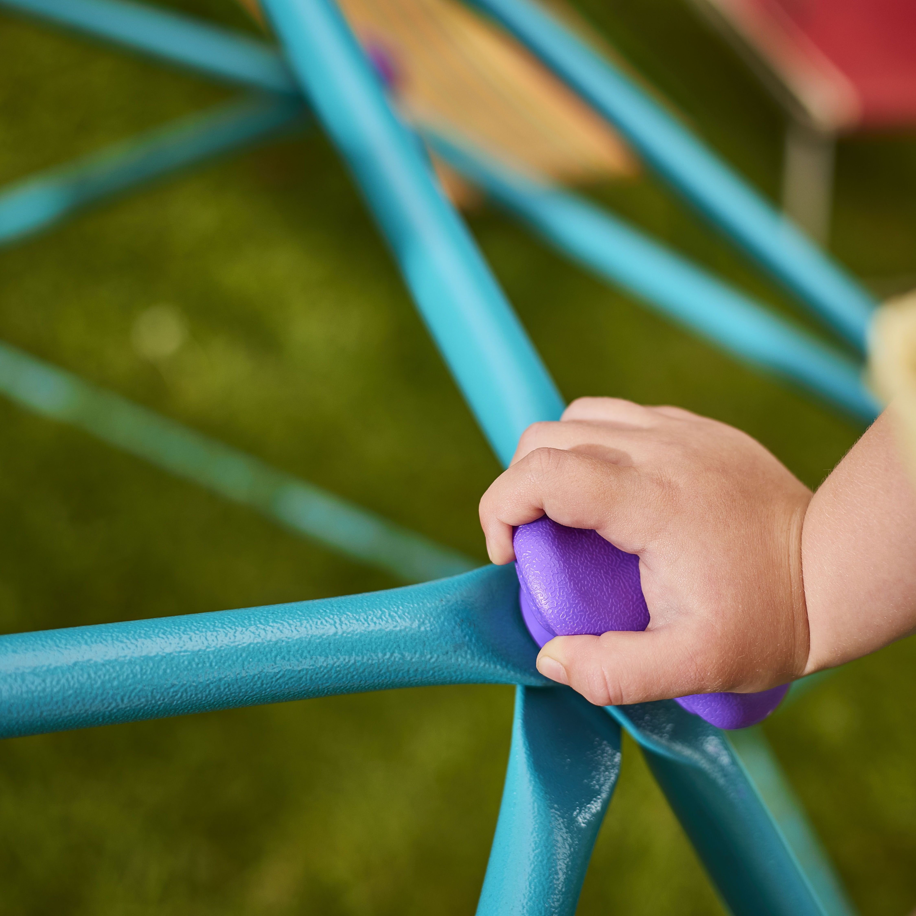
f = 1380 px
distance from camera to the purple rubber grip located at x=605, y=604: 425mm.
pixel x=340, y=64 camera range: 599mm.
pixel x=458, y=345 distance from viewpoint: 544mm.
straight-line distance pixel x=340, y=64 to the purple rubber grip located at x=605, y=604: 293mm.
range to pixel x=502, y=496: 430mm.
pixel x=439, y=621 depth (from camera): 436mm.
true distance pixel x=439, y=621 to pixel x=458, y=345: 144mm.
